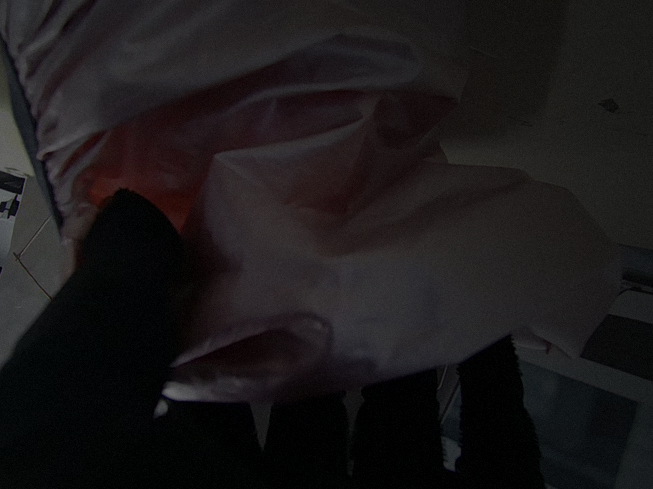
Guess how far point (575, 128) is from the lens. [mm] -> 262 millimeters
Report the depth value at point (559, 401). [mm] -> 441 millimeters
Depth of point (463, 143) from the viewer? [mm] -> 329 millimeters
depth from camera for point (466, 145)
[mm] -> 333 millimeters
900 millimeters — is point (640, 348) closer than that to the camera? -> yes
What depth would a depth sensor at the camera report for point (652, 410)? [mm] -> 404 millimeters
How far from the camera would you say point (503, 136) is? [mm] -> 301 millimeters
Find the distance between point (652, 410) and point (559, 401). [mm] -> 91 millimeters
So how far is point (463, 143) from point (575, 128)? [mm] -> 87 millimeters
